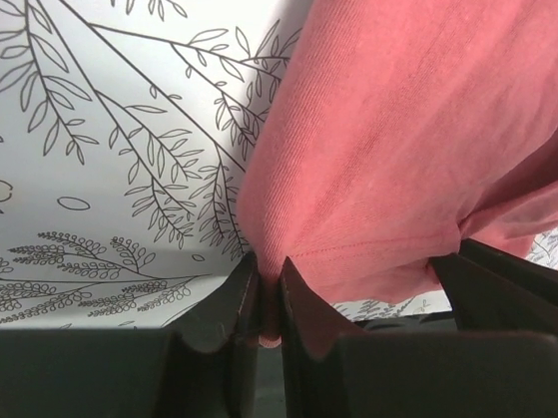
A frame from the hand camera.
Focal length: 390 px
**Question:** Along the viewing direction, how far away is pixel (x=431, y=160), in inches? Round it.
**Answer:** Roughly 6 inches.

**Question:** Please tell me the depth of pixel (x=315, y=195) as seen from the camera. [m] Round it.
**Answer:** Somewhere near 0.14 metres.

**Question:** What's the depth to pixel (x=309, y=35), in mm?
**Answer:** Around 98 millimetres.

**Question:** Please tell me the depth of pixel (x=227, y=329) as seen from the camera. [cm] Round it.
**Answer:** The camera is 8 centimetres from pixel (x=227, y=329).

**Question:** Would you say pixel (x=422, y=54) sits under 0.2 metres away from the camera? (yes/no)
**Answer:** yes

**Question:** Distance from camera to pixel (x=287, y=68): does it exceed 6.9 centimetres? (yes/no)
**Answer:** yes

